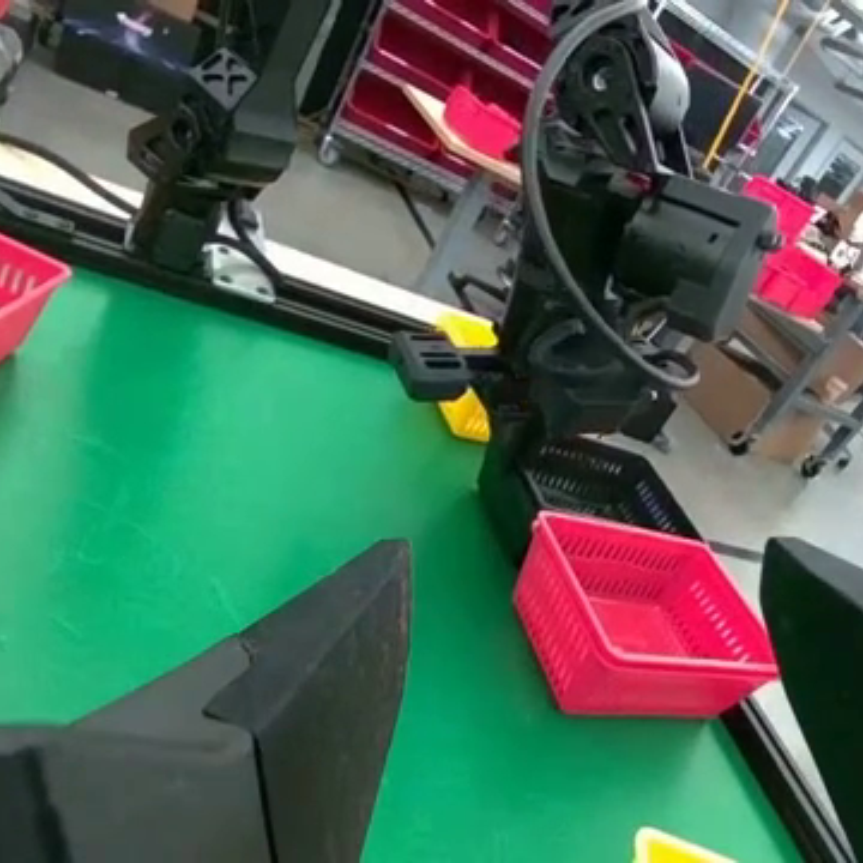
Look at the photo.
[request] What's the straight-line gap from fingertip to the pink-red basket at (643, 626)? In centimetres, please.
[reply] Approximately 43.1 cm.
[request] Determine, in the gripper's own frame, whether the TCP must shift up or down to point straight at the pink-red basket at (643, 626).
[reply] Down.
